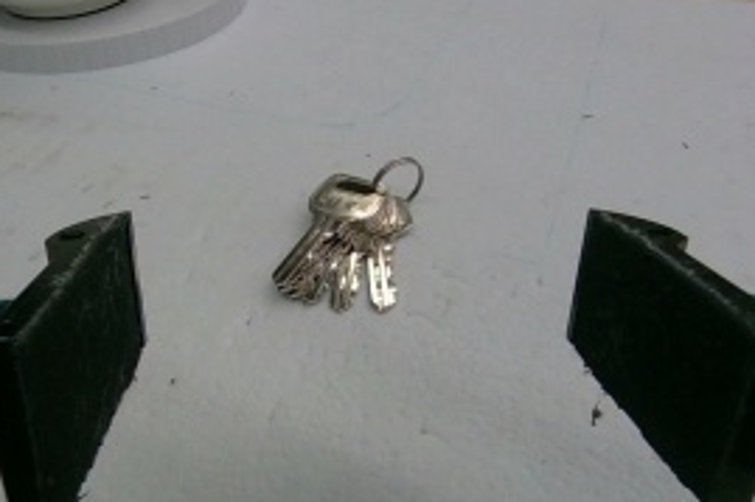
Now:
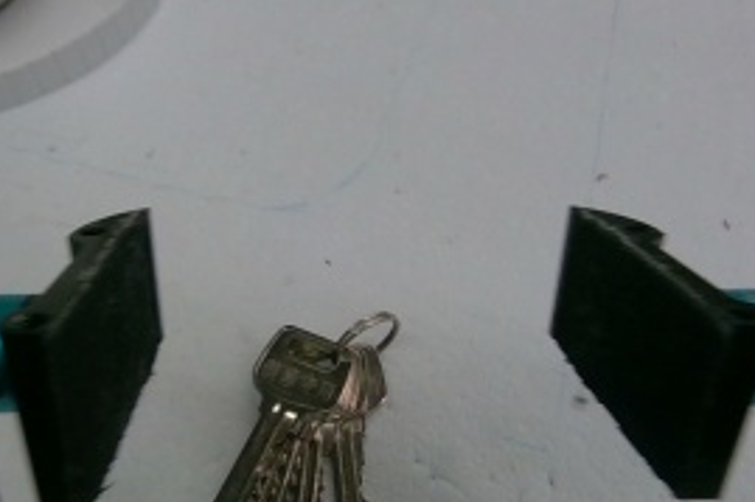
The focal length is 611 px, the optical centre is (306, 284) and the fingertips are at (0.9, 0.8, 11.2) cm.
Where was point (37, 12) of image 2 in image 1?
[147, 7]
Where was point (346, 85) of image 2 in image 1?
[388, 60]
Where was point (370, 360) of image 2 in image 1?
[398, 204]
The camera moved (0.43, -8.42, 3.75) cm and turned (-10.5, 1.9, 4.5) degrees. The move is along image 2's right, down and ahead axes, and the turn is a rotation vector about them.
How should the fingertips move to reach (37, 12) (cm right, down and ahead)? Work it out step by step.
Same point in image 1: (147, 7)
Lens distortion: small
With the camera's turn undone = (147, 7) rotated by (10.5, -1.9, -4.5) degrees = (78, -129)
Shift in y = -129 − 12 = -141 px
Pixels from centre = -129 − 284 = -413 px
Depth = (focal length × move down − pixels from centre × move ahead) / shift = (611 × (-8.42) − (-413) × 3.75) / (-141) = (-5144.62 − (-1548.75)) / (-141) = -3595.87 / (-141) = 25.5 cm
Right of the camera ≈ -11.3 cm
Down from the camera ≈ -11.5 cm
From the fingertips = (right, down, depth) − fingertips = (-11.3, -11.5, 25.5) − (0.9, 0.8, 11.2) = (-12.2, -12.3, 14.3) cm
Between the fingers? no
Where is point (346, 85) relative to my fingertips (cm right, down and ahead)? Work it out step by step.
Same point in image 1: (388, 60)
Lens distortion: small
With the camera's turn undone = (388, 60) rotated by (10.5, -1.9, -4.5) degrees = (350, -82)
Shift in y = -82 − 85 = -167 px
Pixels from centre = -82 − 284 = -366 px
Depth = (focal length × move down − pixels from centre × move ahead) / shift = (611 × (-8.42) − (-366) × 3.75) / (-167) = (-5144.62 − (-1372.5)) / (-167) = -3772.12 / (-167) = 22.6 cm
Right of the camera = (x − centre x) × depth / focal length = (346 − 306) × 22.6 / 611 = 1.5 cm
Down from the camera = (y − centre y) × depth / focal length = (85 − 284) × 22.6 / 611 = -7.4 cm
From the fingertips = (right, down, depth) − fingertips = (1.5, -7.4, 22.6) − (0.9, 0.8, 11.2) = (0.6, -8.2, 11.4) cm
Between the fingers? no
